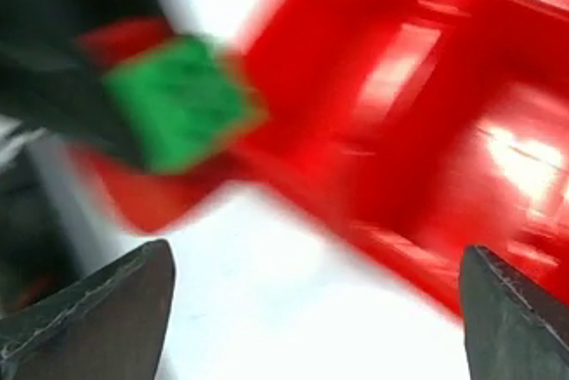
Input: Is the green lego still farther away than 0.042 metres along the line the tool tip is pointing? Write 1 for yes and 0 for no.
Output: 1
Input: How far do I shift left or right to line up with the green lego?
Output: 0.042 metres left
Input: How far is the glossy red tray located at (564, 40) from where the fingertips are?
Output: Approx. 0.277 metres
